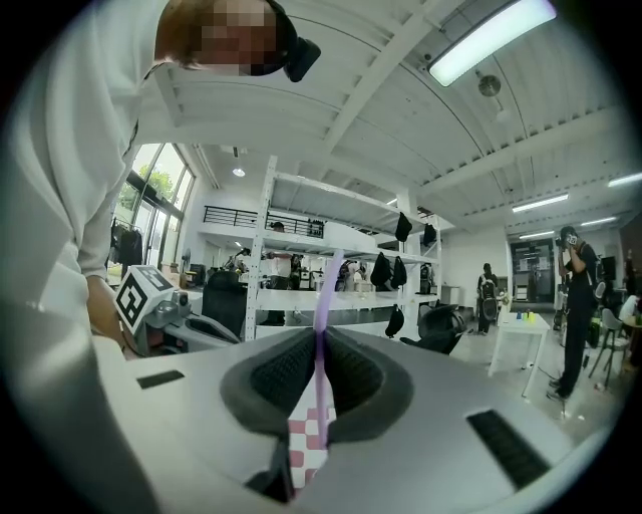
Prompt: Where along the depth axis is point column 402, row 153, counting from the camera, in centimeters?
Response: approx. 168.6 cm

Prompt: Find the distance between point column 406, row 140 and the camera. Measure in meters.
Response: approx. 1.458 m

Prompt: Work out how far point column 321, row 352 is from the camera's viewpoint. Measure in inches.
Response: approx. 3.9 in

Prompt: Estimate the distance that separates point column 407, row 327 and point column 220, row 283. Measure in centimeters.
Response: approx. 211.3 cm

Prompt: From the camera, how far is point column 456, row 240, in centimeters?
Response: approx. 369.0 cm

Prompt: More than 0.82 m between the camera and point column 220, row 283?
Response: yes

